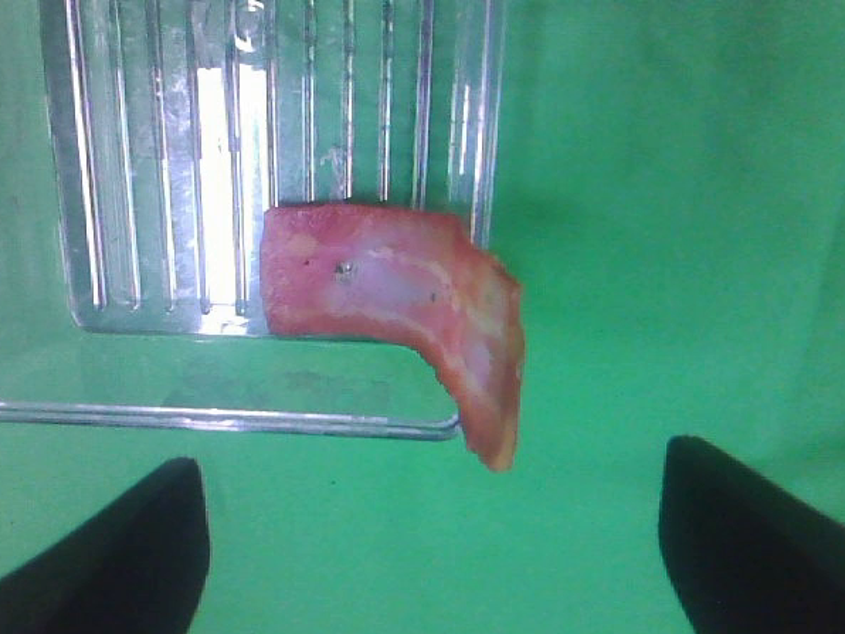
I need the offset from my fingertips to the bacon along my own left/right, up/down and forward/back axes. Report lengths in cm.
Answer: left 0.6 cm / up 0.7 cm / forward 10.3 cm
